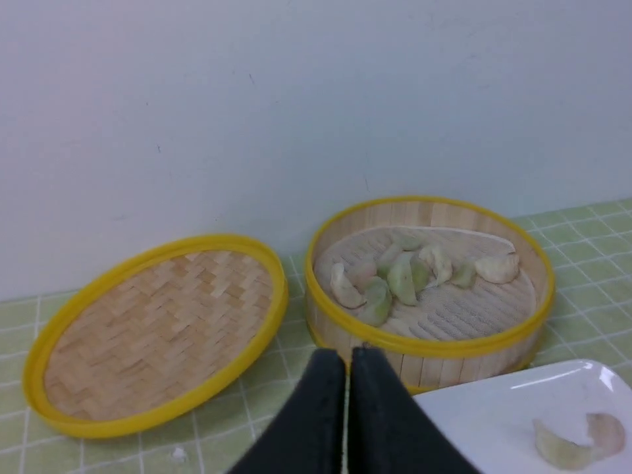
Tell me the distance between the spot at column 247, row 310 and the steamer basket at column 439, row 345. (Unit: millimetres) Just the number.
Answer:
189
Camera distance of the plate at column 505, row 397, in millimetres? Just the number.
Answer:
553
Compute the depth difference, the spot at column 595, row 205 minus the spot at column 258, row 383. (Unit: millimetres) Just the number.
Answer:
257
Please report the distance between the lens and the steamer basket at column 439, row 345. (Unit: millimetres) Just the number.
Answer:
524
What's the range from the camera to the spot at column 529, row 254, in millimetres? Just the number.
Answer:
649
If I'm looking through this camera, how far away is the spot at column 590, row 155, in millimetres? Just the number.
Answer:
791
